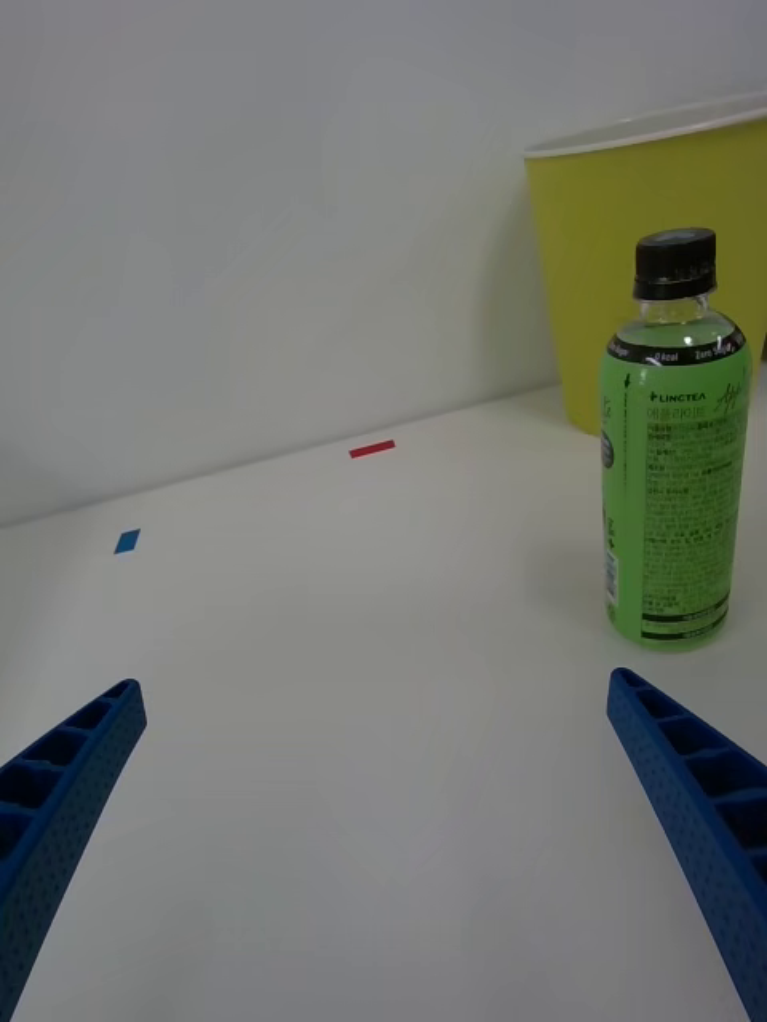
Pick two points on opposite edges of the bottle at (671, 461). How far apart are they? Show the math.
True size: about 20.3 cm
Opposite edges: (661, 647), (684, 229)
Size in the image = sqrt((684 - 661)^2 + (647 - 229)^2) = 419 px
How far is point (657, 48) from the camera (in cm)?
52.6
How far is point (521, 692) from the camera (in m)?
0.331
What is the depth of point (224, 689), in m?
0.385
